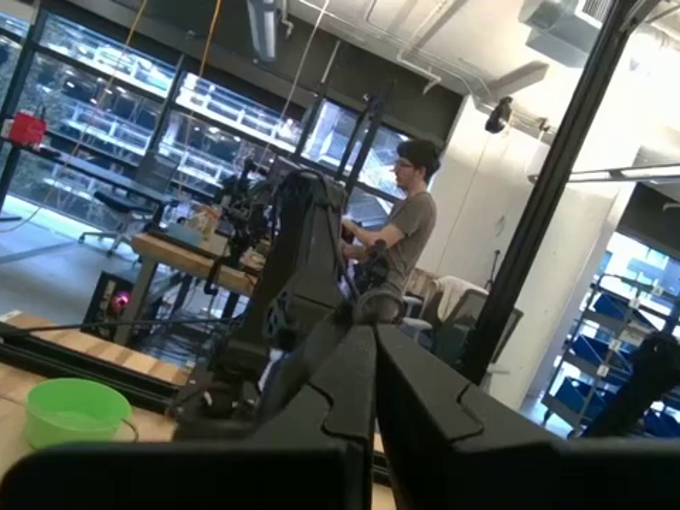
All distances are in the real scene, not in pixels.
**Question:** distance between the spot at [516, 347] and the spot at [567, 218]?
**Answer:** approx 1134 millimetres

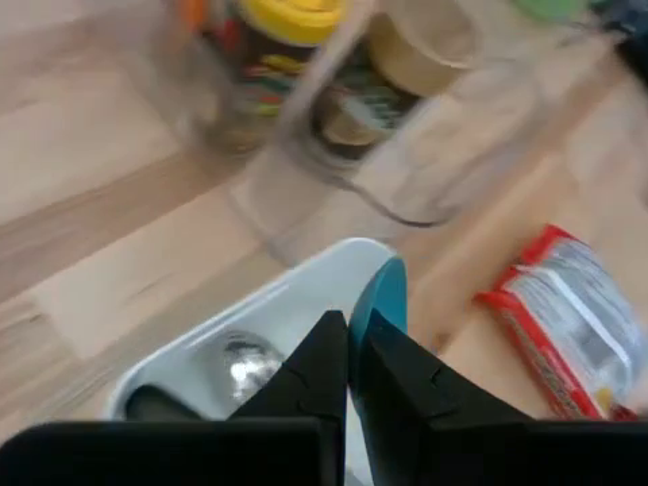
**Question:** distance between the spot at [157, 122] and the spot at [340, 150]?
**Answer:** approx 115 millimetres

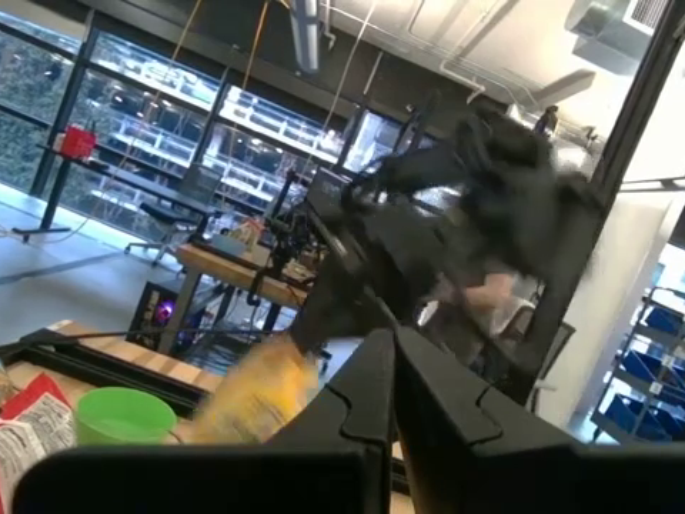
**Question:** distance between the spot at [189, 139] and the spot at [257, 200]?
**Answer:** approx 813 millimetres

